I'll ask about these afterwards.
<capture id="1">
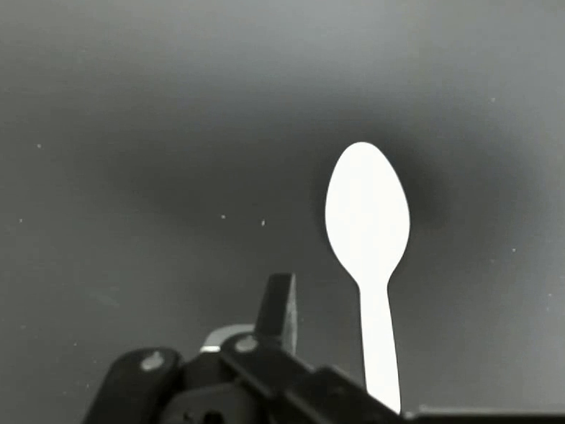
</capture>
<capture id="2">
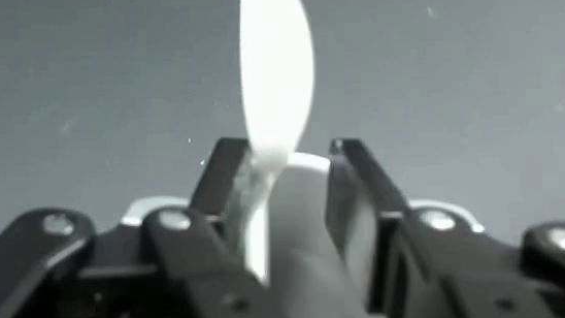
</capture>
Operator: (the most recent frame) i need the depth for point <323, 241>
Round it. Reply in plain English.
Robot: Point <323, 241> is at a depth of 18 centimeters.
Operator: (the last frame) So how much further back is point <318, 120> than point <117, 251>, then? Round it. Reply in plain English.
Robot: The difference in camera distance, point <318, 120> minus point <117, 251>, is 31 centimeters.
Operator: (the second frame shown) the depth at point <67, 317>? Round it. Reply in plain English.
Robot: Point <67, 317> sits 10 centimeters from the camera.
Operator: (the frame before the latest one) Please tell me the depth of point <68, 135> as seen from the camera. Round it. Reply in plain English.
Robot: Seen from the camera, point <68, 135> lies at a depth of 21 centimeters.
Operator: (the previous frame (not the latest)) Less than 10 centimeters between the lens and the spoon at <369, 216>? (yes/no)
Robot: No.
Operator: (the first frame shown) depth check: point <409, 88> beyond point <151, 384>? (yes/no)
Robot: Yes.
